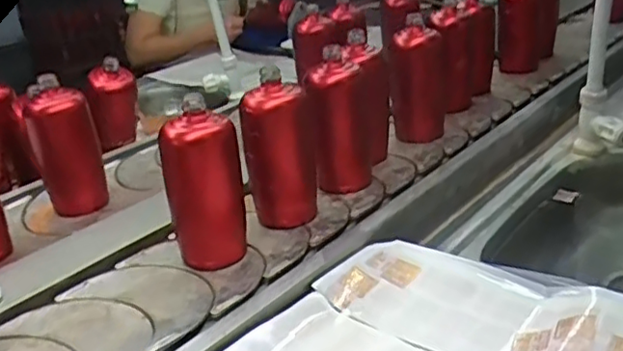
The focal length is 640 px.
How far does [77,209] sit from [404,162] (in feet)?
1.579

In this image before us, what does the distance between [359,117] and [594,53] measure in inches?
15.77

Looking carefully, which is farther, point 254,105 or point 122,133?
point 122,133

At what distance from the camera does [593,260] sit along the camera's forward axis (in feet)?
2.907

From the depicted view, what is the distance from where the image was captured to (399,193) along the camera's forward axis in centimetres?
83.4

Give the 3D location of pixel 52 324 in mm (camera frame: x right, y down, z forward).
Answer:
(-266, 153, 657)

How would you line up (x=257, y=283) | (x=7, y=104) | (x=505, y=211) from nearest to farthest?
(x=257, y=283) → (x=505, y=211) → (x=7, y=104)

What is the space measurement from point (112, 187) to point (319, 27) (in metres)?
0.506

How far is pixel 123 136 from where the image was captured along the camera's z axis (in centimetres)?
113.9

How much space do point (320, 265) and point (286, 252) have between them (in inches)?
2.30

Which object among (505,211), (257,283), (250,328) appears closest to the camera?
(250,328)

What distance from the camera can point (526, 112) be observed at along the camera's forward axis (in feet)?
4.145

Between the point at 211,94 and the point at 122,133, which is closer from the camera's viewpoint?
the point at 122,133

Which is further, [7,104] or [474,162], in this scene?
[7,104]

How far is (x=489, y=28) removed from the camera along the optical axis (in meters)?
1.195

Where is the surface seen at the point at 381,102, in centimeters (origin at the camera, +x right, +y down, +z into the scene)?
(10.1, -10.5, 92.8)

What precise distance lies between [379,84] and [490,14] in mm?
390

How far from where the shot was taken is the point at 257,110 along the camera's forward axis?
75.9 centimetres

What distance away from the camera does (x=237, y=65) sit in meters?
1.464

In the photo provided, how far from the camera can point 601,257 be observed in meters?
0.884

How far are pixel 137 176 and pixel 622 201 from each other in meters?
0.761

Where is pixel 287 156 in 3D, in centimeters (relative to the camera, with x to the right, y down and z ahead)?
(-2.9, -2.3, 78.0)

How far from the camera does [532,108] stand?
1257mm
